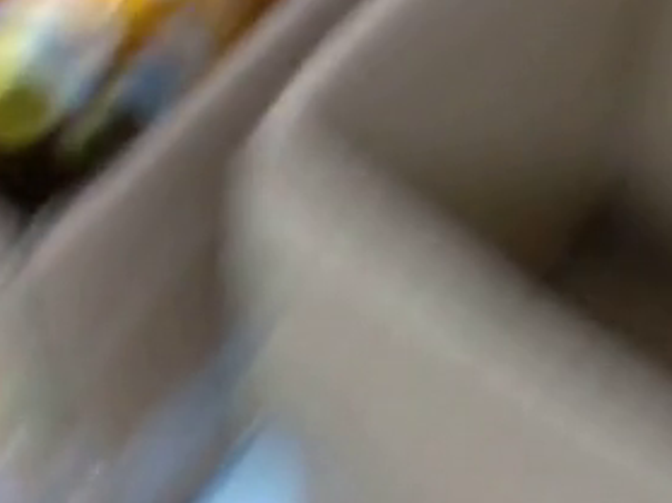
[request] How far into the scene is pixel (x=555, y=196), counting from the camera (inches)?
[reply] I'd estimate 17.2 inches.
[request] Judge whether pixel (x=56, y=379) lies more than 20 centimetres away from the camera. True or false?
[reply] true
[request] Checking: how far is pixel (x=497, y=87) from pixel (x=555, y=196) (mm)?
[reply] About 86 millimetres, straight-line.
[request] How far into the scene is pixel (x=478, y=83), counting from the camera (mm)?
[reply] Depth: 348 millimetres.
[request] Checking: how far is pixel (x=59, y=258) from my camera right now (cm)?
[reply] Its depth is about 30.6 centimetres.
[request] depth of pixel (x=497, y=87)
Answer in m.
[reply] About 0.359 metres.
